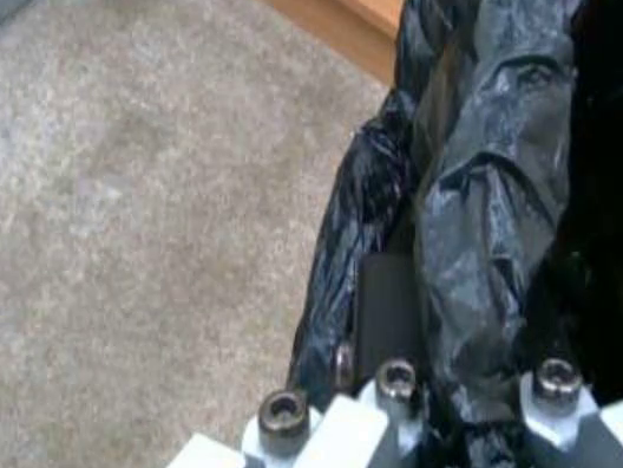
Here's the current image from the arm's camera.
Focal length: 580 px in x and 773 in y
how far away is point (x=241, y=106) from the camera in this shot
0.604 m.
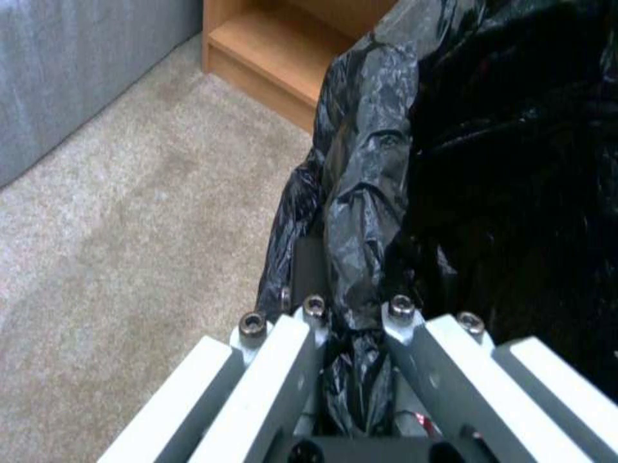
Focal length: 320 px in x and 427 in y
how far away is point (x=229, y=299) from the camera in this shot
0.440 m.
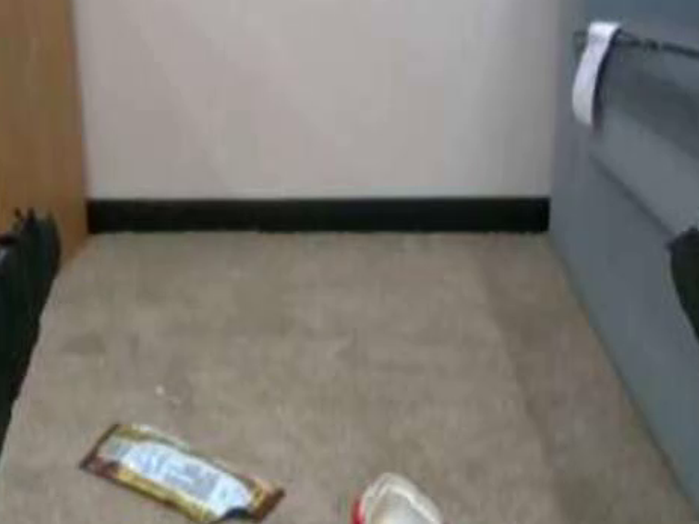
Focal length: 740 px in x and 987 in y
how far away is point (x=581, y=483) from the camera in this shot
0.741 m.
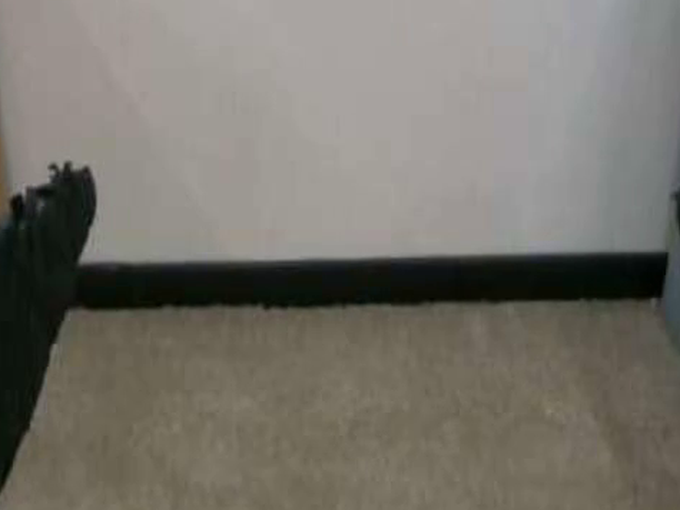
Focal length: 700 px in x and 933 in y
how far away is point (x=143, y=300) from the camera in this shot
0.900 m.
